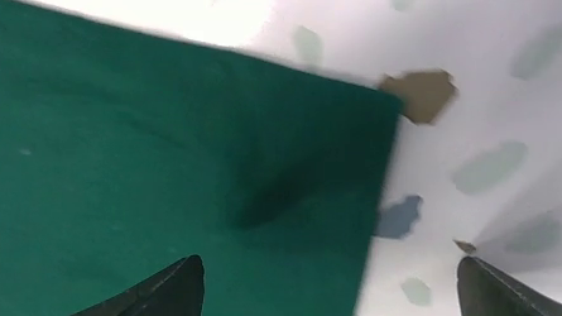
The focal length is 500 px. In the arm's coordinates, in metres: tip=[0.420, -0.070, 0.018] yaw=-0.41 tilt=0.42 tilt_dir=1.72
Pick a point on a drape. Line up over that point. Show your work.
Drape: at (110, 152)
Going straight down, the gripper lands at: (337, 250)
Gap right in the image ~ -0.074 m
Gap up in the image ~ 0.027 m
Image right, in the arm's axes = (cos(yaw), sin(yaw)) = (cos(-0.41), sin(-0.41)) = (0.917, -0.399)
Image up, in the arm's axes = (-sin(yaw), cos(yaw)) = (0.399, 0.917)
Move = gap right * image right + gap up * image up = -0.074 * (0.917, -0.399) + 0.027 * (0.399, 0.917) = (-0.057, 0.054) m
Target = tip + move = (0.420, -0.070) + (-0.057, 0.054) = (0.363, -0.016) m
Length of the move = sqrt((-0.057)**2 + 0.054**2) = 0.079 m
Lined up before moving (within 0.02 m)? 0.079 >= 0.02, so no
